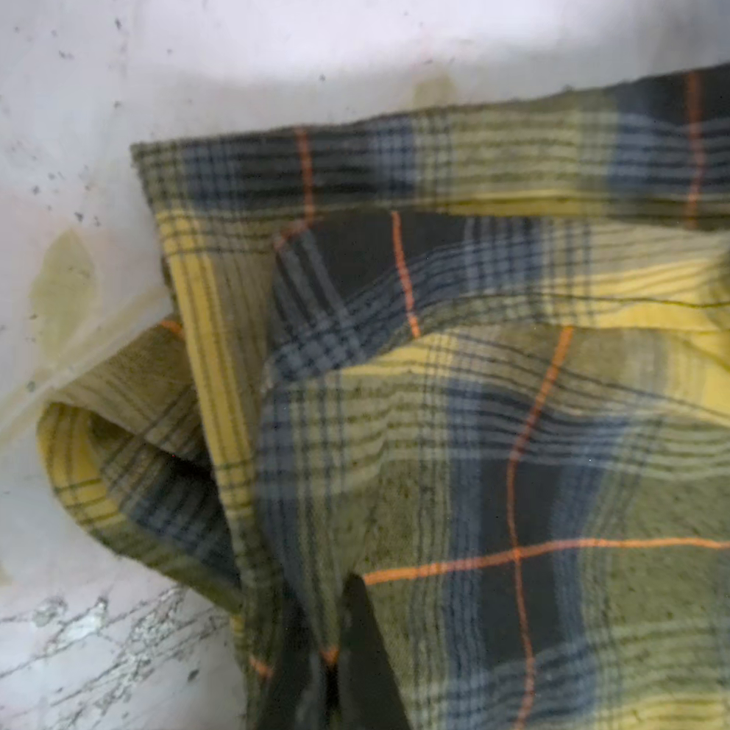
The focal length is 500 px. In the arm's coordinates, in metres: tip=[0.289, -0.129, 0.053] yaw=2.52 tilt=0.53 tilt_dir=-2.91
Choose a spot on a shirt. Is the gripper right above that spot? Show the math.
Shirt: pixel (589, 431)
Going straight down, the gripper lands at: (282, 521)
Gap right in the picture ≈ 0.068 m
Gap up in the picture ≈ 0.023 m
Picture right, in the arm's axes = (cos(yaw), sin(yaw)) = (cos(2.52), sin(2.52)) = (-0.813, 0.582)
Picture up, in the arm's axes = (-sin(yaw), cos(yaw)) = (-0.582, -0.813)
Move = gap right × picture right + gap up × picture up = 0.068 × (-0.813, 0.582) + 0.023 × (-0.582, -0.813) = (-0.069, 0.021) m
Goal = tip + move = (0.289, -0.129) + (-0.069, 0.021) = (0.220, -0.108) m
Distance to move = √((-0.069)² + 0.021²) = 0.072 m
Lined up (within 0.02 m)? 0.072 ≥ 0.02, so no
